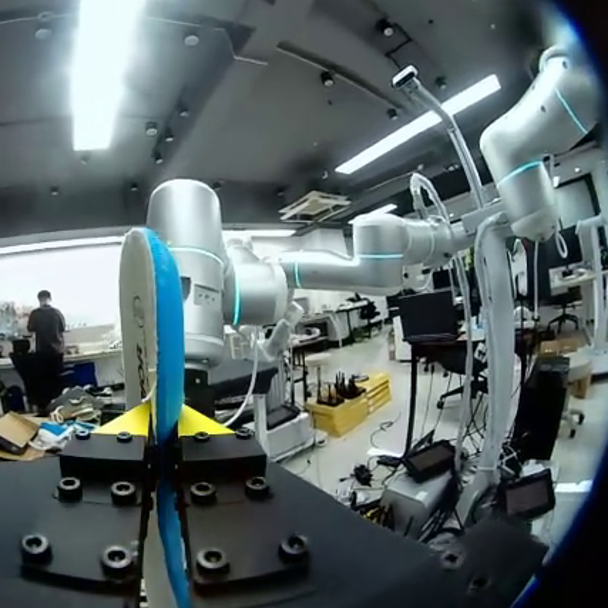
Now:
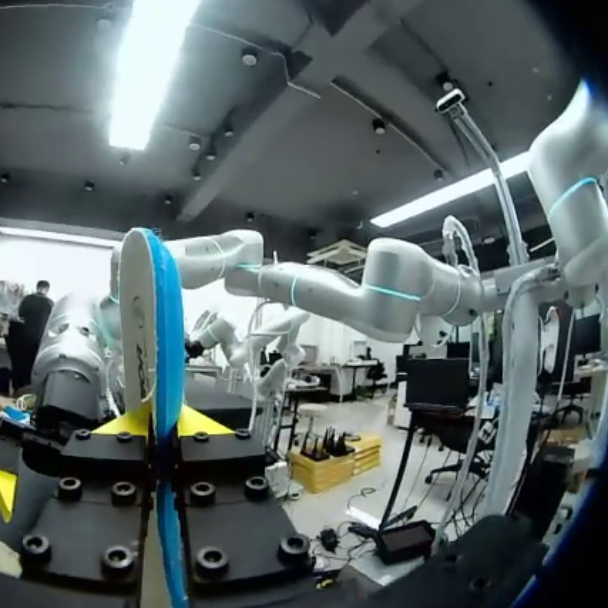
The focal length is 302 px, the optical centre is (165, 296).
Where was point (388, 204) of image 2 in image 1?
[348, 150]
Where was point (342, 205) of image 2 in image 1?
[304, 158]
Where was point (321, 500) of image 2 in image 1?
[346, 442]
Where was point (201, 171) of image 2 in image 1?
[162, 154]
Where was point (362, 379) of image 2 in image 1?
[356, 321]
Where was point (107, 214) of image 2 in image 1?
[77, 214]
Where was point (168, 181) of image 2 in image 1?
[131, 169]
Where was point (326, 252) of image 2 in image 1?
[297, 206]
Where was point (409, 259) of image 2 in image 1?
[388, 227]
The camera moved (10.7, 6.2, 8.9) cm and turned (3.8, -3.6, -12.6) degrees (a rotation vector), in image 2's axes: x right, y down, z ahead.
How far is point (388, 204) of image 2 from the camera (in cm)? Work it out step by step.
In image 1: (348, 150)
Lens distortion: too large to triangulate
Depth ≈ 368.8 cm
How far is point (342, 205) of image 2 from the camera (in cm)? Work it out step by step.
In image 1: (304, 158)
Lens distortion: too large to triangulate
Depth ≈ 409.7 cm
